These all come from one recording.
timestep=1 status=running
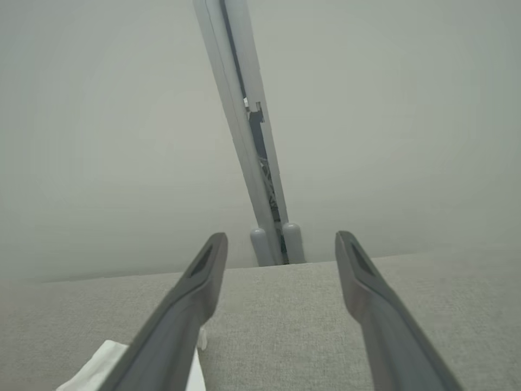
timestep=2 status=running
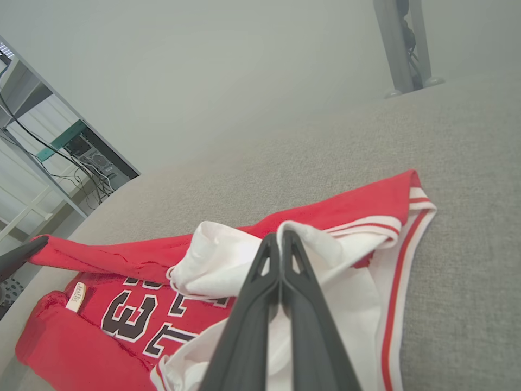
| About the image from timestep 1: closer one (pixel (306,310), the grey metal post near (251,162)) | pixel (306,310) |
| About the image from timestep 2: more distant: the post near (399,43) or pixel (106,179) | pixel (106,179) |
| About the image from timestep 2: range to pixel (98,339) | 0.240 m |
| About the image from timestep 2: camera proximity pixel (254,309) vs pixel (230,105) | pixel (254,309) |
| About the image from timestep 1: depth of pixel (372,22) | 0.381 m |
